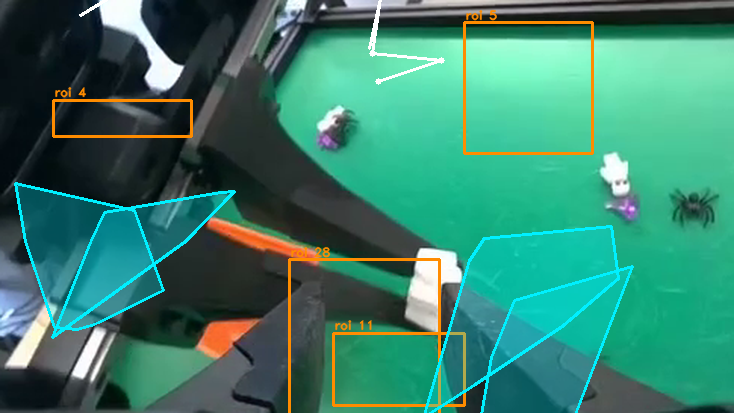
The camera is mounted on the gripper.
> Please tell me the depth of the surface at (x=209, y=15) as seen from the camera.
approx. 14.9 cm
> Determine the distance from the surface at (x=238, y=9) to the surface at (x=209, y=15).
approx. 0.9 cm
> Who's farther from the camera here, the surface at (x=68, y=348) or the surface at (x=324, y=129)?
the surface at (x=324, y=129)
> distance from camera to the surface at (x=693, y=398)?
approx. 30.4 cm
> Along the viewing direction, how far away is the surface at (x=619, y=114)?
approx. 42.2 cm
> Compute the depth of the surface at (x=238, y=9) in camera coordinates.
approx. 14.8 cm
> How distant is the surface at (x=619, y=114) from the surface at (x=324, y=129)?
approx. 28.9 cm
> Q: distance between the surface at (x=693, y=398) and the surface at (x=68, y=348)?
approx. 34.2 cm
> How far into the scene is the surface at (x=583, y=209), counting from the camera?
approx. 39.3 cm
